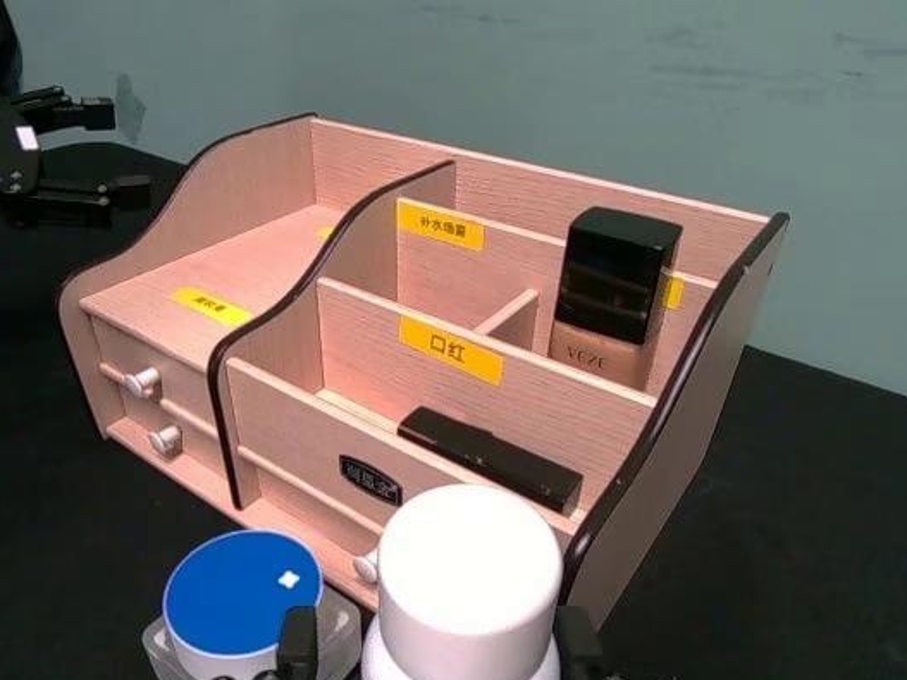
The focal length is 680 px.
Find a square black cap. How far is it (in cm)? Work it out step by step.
Position in the image: (618, 250)
Endpoints: (598, 331), (630, 213)
Size in pixels = sqrt((630 - 598)^2 + (331 - 213)^2) = 122 px
True size ≈ 4.5 cm
Distance from the camera = focal length * true size / size in pixels = 680 * 4.5 / 122 = 25.1 cm
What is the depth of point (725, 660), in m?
0.268
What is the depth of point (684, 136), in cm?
43.7
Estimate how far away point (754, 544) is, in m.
0.315
